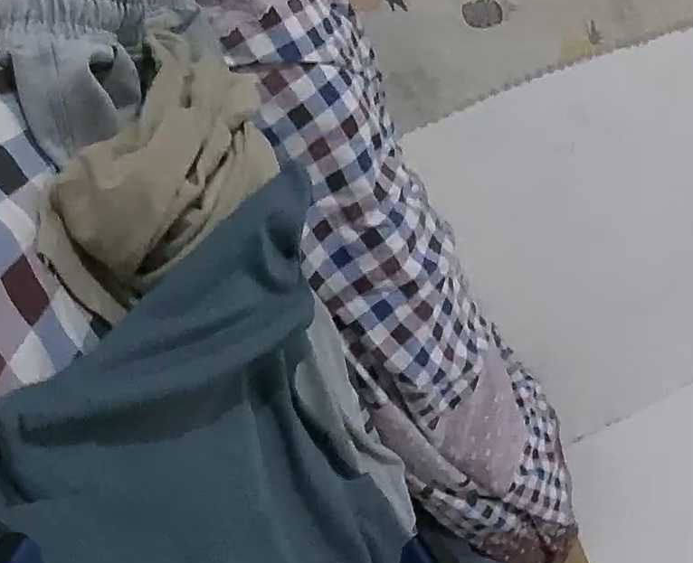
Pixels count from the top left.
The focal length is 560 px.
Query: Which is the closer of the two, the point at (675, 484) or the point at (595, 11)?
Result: The point at (595, 11)
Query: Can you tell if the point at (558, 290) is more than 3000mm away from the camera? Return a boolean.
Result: False
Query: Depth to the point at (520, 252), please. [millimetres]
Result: 1335mm
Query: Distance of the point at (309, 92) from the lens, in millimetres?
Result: 633mm
